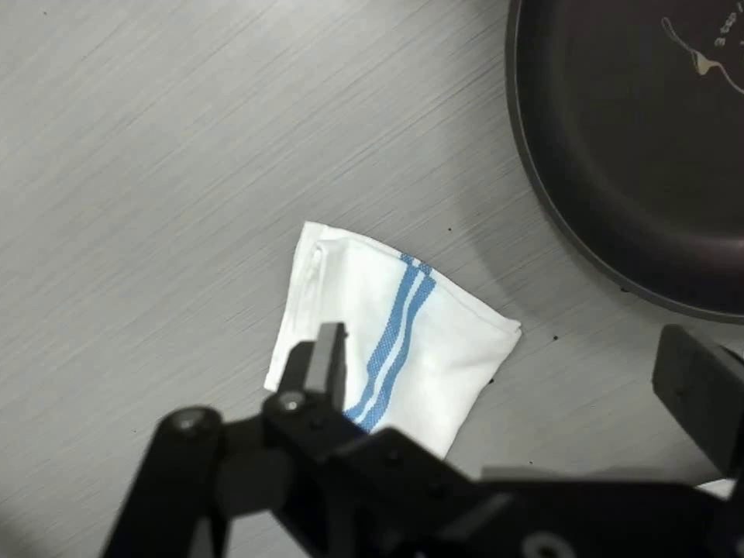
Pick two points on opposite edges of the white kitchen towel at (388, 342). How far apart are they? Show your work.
Actual size ≈ 15.3 cm
Edges: (286, 299), (486, 384)
Apparent size = √((486 - 286)² + (384 - 299)²) = 217 px
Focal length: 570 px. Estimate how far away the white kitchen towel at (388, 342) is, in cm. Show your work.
Depth = focal length · actual size / apparent size = 570 · 15.3 / 217 = 40.2 cm
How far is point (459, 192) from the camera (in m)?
0.373
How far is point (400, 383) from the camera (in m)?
0.393
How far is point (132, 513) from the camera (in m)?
0.083
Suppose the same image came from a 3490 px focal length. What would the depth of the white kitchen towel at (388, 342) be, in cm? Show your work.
Depth = focal length · actual size / apparent size = 3490 · 15.3 / 217 = 246.1 cm
